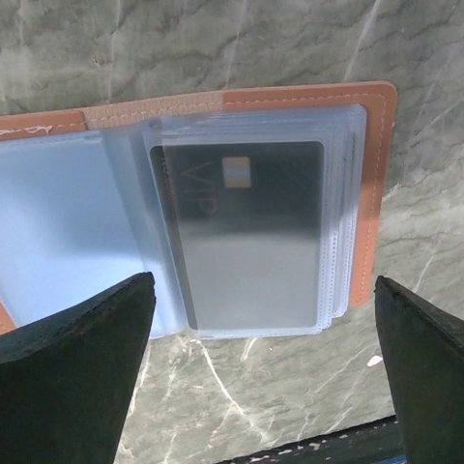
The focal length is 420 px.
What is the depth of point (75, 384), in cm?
9.3
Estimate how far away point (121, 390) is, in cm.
11.9
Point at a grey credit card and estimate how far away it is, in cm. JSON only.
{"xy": [240, 188], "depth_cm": 13.7}
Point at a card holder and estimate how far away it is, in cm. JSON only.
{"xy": [203, 198], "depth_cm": 13.9}
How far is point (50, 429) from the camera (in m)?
0.08
